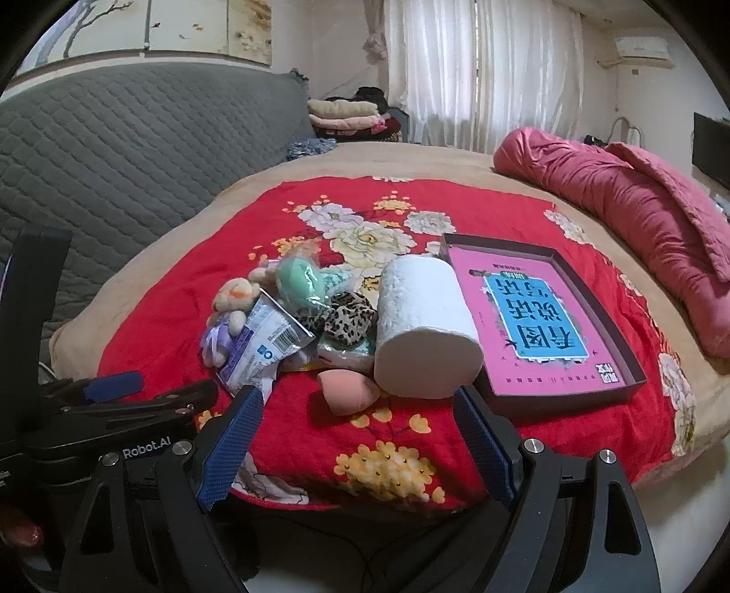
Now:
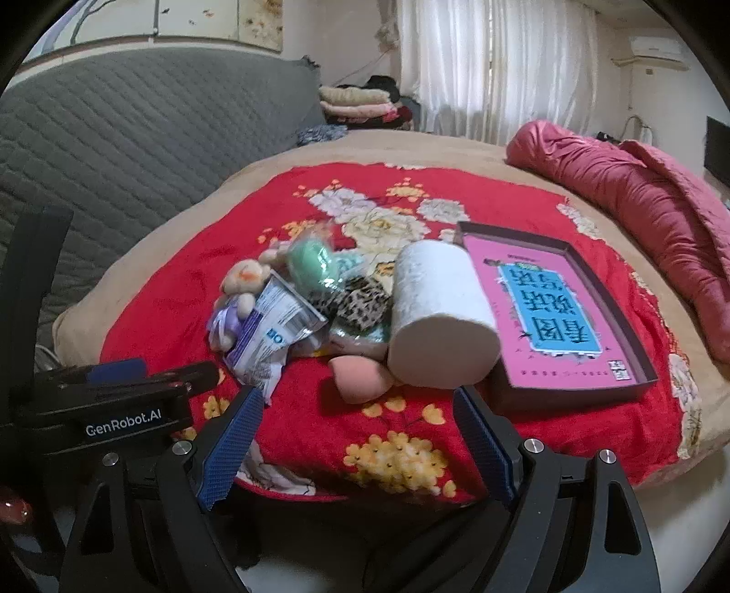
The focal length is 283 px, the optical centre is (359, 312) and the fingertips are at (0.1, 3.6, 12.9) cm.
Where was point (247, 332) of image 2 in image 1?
[238, 348]
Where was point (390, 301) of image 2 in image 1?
[375, 315]
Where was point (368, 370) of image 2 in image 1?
[355, 382]
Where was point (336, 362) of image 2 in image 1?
[325, 376]
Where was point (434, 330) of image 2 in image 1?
[417, 343]
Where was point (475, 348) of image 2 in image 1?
[458, 359]
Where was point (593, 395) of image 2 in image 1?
[580, 399]
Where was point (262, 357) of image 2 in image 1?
[253, 372]
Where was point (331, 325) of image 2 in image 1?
[319, 341]
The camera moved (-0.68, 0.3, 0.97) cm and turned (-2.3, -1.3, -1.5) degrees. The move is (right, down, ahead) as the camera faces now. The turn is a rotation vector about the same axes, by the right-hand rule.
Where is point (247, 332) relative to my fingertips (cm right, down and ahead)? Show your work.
Same point in image 1: (238, 348)
Lens distortion: small
With the camera's turn undone = (238, 348) rotated by (2.3, 1.3, 1.5) degrees = (245, 333)
Parallax in x = 245 - 247 = -2 px, too small to triangulate
Depth: about 24.8 cm
Right of the camera: about -10.5 cm
Down from the camera: about 1.8 cm
Offset = (right, down, depth) - fingertips = (-10.5, 1.8, 24.8) - (0.1, 3.6, 12.9) = (-10.6, -1.8, 11.9) cm
Between the fingers? no
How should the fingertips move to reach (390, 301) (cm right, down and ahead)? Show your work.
Same point in image 1: (375, 315)
Lens distortion: small
With the camera's turn undone = (375, 315) rotated by (2.3, 1.3, 1.5) degrees = (382, 304)
Parallax in x = 382 - 390 = -8 px, too small to triangulate
Depth: about 24.5 cm
Right of the camera = (x - centre x) * depth / focal length = (390 - 359) * 24.5 / 283 = 2.7 cm
Down from the camera = (y - centre y) * depth / focal length = (301 - 312) * 24.5 / 283 = -1.0 cm
Offset = (right, down, depth) - fingertips = (2.7, -1.0, 24.5) - (0.1, 3.6, 12.9) = (2.6, -4.6, 11.6) cm
Between the fingers? no
